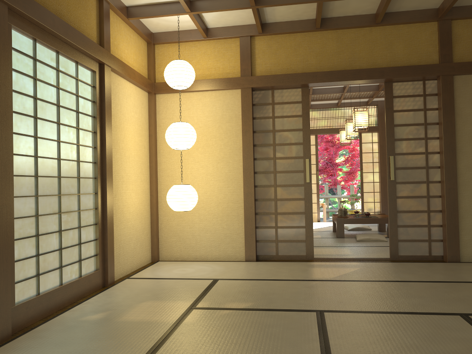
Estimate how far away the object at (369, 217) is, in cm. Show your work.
Endpoints: (351, 217), (378, 217)
True span ≈ 49.6 cm
Span in the image = 378 − 351 = 27 px
Focal length ≈ 410 px
Depth = focal length × true span ÷ span in the image = 410 × 49.6 ÷ 27 = 753.2 cm
